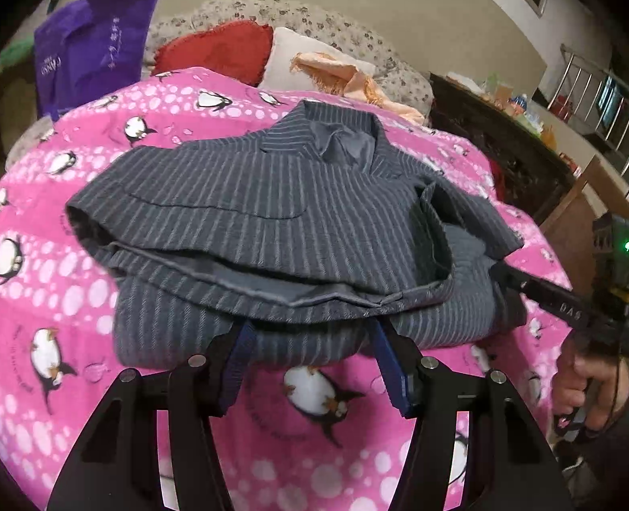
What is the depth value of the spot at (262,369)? Around 140 mm.
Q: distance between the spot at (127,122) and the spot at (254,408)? Around 351 mm.
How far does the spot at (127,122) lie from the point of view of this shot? Around 219 mm.
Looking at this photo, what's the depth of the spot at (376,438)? Around 125 mm.
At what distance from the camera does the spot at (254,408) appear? Around 122 mm.
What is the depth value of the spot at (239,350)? Around 90 mm.
